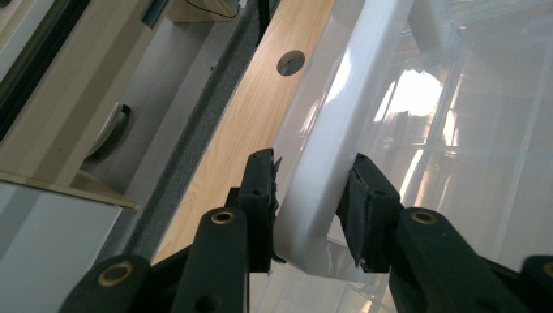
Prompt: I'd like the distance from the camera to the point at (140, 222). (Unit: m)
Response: About 1.37 meters.

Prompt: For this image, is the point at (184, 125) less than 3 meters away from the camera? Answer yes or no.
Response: Yes.

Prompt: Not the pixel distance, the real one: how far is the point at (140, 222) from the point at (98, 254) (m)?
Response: About 0.23 meters.

